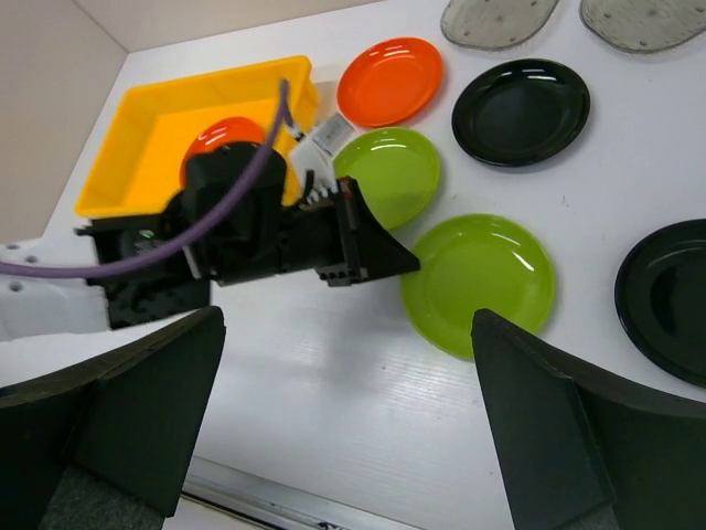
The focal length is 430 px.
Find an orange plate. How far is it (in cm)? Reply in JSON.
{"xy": [393, 77], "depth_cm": 60.0}
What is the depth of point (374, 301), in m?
0.491
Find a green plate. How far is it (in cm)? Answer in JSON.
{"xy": [481, 260], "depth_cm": 46.0}
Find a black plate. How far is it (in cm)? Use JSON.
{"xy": [523, 110], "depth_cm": 50.4}
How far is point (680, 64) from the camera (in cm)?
46.2
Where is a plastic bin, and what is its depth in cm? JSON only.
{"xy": [160, 116], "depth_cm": 77.3}
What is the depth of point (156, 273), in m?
0.299
